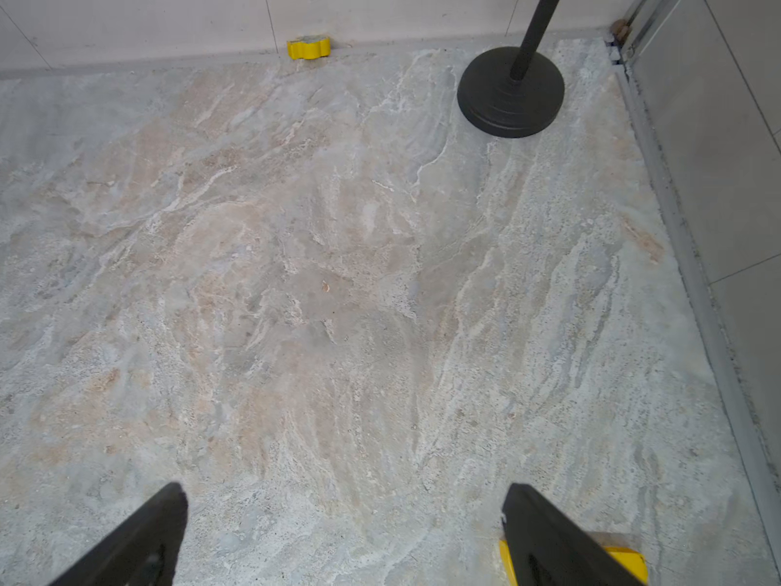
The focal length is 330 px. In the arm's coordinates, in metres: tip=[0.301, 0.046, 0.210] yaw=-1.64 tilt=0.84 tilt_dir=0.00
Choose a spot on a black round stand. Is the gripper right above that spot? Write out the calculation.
Black round stand: pixel (510, 94)
Going straight down, the gripper lands at: (364, 463)
Offset right in the image ~ 0.171 m
Offset up in the image ~ 0.364 m
Image right, in the arm's axes = (cos(yaw), sin(yaw)) = (cos(-1.64), sin(-1.64)) = (-0.069, -0.998)
Image up, in the arm's axes = (-sin(yaw), cos(yaw)) = (0.998, -0.069)
Move = offset right * image right + offset up * image up = 0.171 * (-0.069, -0.998) + 0.364 * (0.998, -0.069) = (0.351, -0.196) m
Goal = tip + move = (0.301, 0.046) + (0.351, -0.196) = (0.652, -0.150) m
Length of the move = sqrt(0.351**2 + (-0.196)**2) = 0.402 m
Lined up (within 0.02 m)? 0.402 >= 0.02, so no
